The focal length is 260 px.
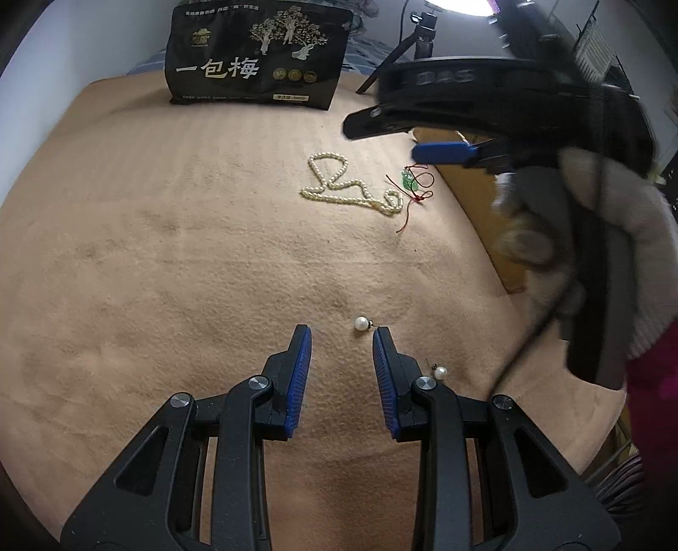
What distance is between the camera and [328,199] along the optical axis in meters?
0.210

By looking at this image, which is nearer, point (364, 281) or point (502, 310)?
point (364, 281)

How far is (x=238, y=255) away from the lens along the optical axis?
163 mm

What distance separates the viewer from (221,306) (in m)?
0.143

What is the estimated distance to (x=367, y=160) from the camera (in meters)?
0.259

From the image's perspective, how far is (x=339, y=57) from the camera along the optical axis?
0.820 ft

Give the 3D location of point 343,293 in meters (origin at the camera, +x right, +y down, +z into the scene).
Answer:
(0.002, 0.017, 0.169)

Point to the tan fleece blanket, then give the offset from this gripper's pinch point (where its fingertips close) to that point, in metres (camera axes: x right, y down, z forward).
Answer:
(169, 263), offset (-0.112, -0.037, 0.015)

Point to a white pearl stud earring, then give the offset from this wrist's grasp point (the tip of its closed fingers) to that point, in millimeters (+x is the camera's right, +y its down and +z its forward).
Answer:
(361,324), offset (13, 0, 26)

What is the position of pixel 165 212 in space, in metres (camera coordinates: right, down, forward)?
(-0.133, -0.042, 0.163)

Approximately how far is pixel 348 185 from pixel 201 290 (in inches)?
5.98

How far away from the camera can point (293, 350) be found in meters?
0.099

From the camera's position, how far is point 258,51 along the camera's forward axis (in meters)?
0.227

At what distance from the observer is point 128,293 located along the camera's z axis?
126 millimetres

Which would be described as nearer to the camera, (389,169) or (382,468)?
(382,468)

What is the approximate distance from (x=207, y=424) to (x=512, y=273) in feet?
0.818

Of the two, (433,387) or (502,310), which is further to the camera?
(502,310)

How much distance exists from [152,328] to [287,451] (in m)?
0.104

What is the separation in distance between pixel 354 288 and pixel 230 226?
3.85 inches
